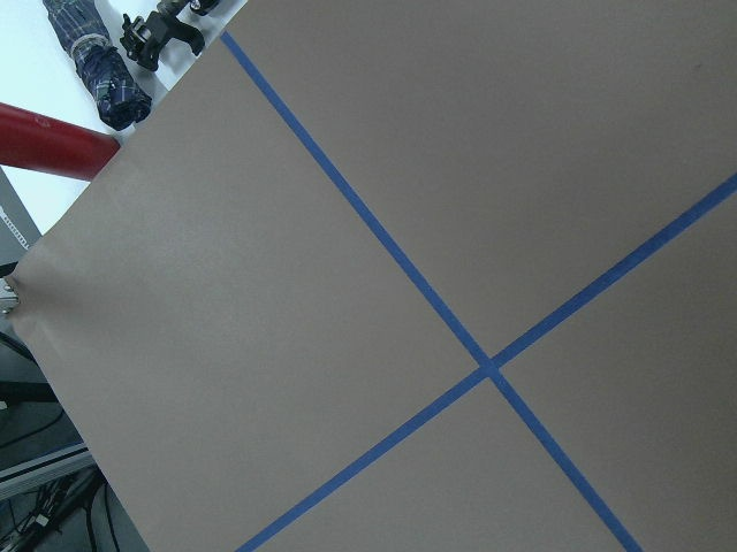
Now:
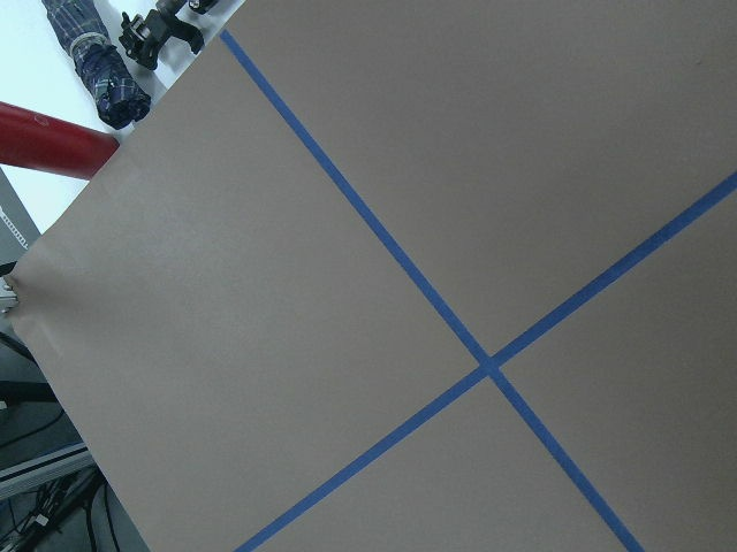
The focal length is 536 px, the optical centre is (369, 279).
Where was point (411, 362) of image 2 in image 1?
[411, 363]
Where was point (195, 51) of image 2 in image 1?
[195, 52]
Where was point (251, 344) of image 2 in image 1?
[252, 345]
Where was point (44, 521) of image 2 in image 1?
[44, 521]
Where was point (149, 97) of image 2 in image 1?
[149, 98]
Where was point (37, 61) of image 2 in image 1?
[38, 62]
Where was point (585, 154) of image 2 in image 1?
[585, 156]
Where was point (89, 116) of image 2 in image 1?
[89, 117]
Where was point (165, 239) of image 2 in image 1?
[165, 240]
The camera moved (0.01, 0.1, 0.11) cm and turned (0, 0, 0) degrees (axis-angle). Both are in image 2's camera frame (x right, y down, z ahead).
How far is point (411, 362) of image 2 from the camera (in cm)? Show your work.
Same point in image 1: (411, 363)
Lens distortion: small
With the camera's turn undone = (411, 363) rotated by (0, 0, 0) degrees = (411, 363)
Parallax in y = 363 - 362 = 1 px, too small to triangulate
Depth by eye: about 45.6 cm
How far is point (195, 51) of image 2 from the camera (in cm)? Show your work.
Same point in image 1: (195, 52)
Lens distortion: small
With the camera's turn undone = (195, 52) rotated by (0, 0, 0) degrees = (195, 52)
Parallax in y = 52 - 51 = 1 px, too small to triangulate
Depth by eye: about 63.4 cm
